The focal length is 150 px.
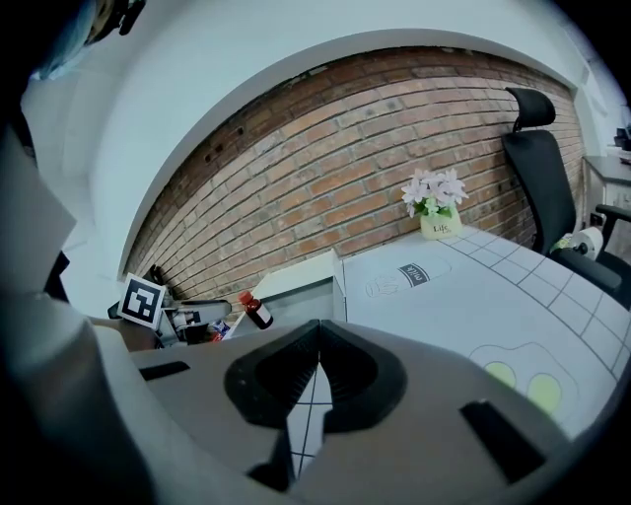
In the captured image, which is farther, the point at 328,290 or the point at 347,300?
the point at 328,290

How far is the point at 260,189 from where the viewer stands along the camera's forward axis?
0.52 m

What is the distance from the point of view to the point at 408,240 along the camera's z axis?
1.497 ft

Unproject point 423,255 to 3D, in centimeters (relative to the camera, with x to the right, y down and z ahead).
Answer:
(27.5, 1.8, 34.2)

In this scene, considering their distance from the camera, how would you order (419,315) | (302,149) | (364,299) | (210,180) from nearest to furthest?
(419,315), (364,299), (302,149), (210,180)

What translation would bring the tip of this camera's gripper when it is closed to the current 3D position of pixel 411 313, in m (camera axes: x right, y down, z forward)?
(0.166, 0.056, 0.111)

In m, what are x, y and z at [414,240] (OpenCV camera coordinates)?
(0.314, -0.029, 0.436)

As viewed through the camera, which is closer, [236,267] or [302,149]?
[302,149]

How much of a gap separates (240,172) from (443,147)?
2.513ft

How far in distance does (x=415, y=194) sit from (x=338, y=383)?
40.7cm

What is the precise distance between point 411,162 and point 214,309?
26.28 inches

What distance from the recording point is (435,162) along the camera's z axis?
39.7cm

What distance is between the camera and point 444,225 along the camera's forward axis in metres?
0.34

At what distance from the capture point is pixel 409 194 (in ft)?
1.11

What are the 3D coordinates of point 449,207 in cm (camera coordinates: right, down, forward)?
(31.9, -10.1, 28.7)

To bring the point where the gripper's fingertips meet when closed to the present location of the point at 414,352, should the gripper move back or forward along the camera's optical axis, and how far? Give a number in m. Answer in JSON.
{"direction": "back", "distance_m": 0.050}

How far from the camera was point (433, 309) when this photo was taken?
0.20 m

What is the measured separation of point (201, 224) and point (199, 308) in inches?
23.50

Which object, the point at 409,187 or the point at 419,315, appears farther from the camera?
the point at 409,187

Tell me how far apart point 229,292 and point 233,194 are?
0.51 m

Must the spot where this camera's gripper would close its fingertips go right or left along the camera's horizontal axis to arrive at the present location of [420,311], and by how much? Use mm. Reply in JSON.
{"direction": "right", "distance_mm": 179}

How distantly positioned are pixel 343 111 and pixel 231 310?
64.5cm

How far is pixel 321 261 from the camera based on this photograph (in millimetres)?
404

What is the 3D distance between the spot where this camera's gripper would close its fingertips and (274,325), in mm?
296

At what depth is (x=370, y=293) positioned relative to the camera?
0.32 metres

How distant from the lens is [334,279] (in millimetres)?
318

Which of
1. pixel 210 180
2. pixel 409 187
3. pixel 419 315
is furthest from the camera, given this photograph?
pixel 210 180
